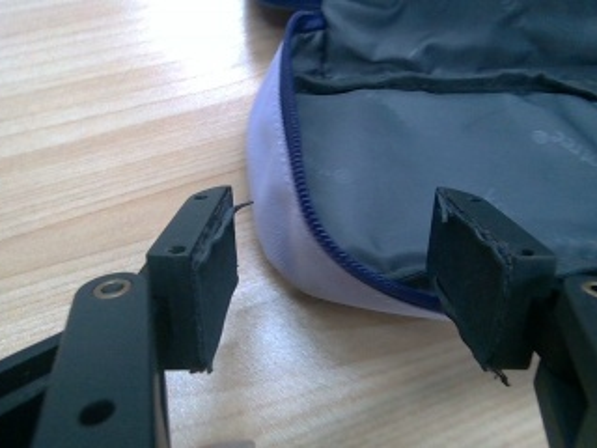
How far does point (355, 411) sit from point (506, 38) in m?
0.171

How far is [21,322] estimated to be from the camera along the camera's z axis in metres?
0.128

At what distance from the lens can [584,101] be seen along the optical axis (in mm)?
183

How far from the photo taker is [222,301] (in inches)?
3.70

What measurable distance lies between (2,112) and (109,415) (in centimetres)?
16.5

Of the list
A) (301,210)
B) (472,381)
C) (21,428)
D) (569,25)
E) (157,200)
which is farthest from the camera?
(569,25)

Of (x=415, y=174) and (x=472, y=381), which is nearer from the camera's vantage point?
(x=472, y=381)

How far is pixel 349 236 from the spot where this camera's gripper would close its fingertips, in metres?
0.028

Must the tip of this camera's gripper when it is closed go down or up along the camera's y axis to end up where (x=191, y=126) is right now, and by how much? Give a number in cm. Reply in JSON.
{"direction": "up", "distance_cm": 3.6}

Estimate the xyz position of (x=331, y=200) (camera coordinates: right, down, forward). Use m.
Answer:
(0.011, -0.008, 0.139)

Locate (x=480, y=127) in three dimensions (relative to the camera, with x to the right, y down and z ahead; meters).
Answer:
(0.078, -0.041, 0.170)

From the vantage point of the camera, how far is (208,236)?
0.279 ft

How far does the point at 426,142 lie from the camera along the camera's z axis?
6.39 inches

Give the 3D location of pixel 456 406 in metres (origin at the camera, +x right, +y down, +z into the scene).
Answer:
(0.049, 0.057, 0.125)

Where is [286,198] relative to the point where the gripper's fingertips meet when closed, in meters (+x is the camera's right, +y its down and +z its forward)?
(-0.011, -0.002, 0.004)

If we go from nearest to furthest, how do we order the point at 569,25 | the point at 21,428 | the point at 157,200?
the point at 21,428 < the point at 157,200 < the point at 569,25

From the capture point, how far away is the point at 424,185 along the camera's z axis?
0.496 ft

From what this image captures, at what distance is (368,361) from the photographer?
130 mm

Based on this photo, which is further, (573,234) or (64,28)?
(64,28)

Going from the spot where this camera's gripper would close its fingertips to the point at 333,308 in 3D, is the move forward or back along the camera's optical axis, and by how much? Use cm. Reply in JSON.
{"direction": "forward", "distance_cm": 2.9}

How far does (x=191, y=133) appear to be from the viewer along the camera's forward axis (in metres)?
0.168

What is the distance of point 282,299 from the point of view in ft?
0.451

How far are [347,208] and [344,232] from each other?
10mm

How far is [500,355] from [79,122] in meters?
0.170

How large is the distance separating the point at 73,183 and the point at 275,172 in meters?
0.086

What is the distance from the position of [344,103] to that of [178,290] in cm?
11.9

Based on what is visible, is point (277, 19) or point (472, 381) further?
point (277, 19)
